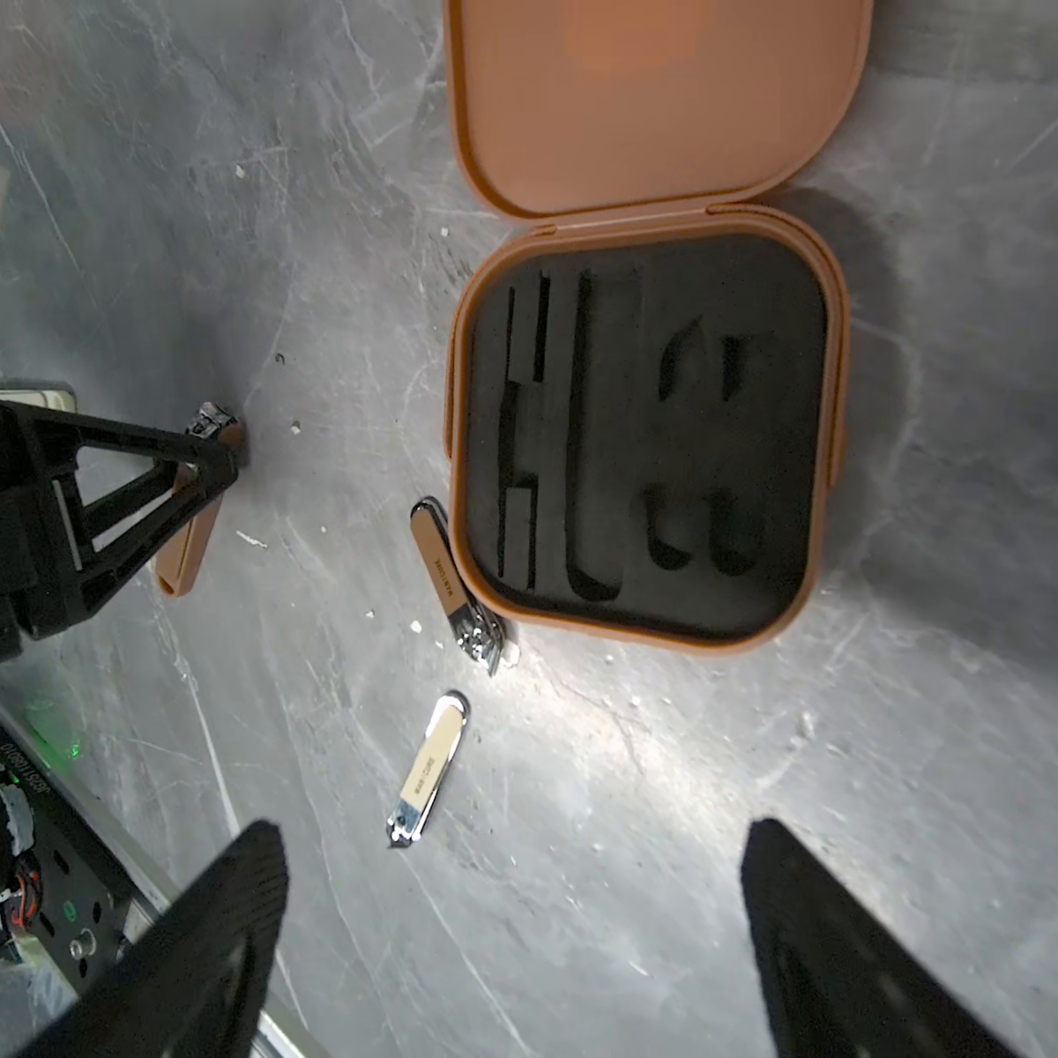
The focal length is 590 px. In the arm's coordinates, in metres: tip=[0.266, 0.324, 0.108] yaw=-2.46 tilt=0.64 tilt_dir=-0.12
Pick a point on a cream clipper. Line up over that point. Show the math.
Cream clipper: at (428, 765)
Spot straight below the gripper: (633, 692)
Gap right in the picture ~ -0.071 m
Gap up in the picture ~ -0.033 m
Picture right, in the arm's axes = (cos(yaw), sin(yaw)) = (cos(-2.46), sin(-2.46)) = (-0.777, -0.630)
Picture up, in the arm's axes = (-sin(yaw), cos(yaw)) = (0.630, -0.777)
Move = gap right * picture right + gap up * picture up = -0.071 * (-0.777, -0.630) + (-0.033) * (0.630, -0.777) = (0.034, 0.070) m
Goal = tip + move = (0.266, 0.324) + (0.034, 0.070) = (0.300, 0.394) m
Distance to move = sqrt(0.034**2 + 0.070**2) = 0.078 m
Already lined up (within 0.02 m)? 0.078 >= 0.02, so no
